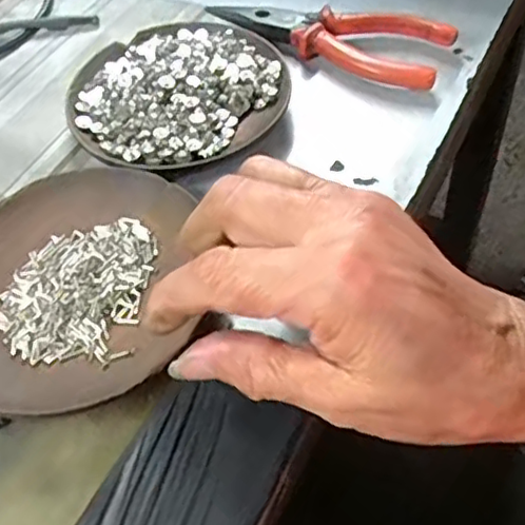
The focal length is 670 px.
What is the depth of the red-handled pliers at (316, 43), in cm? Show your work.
Edge pixels: (206, 7), (457, 37)
Actual size parallel to the image plane ~ 14.6 cm
Apparent size = sqrt((457 - 206)**2 + (37 - 7)**2) = 253 px
Distance = focal length * actual size / apparent size = 670 * 14.6 / 253 = 38.7 cm
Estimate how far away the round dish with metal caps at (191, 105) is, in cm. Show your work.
Edge pixels: (67, 95), (290, 95)
Actual size parallel to the image plane ~ 11.8 cm
Apparent size = 290 - 67 = 223 px
Distance = focal length * actual size / apparent size = 670 * 11.8 / 223 = 35.5 cm
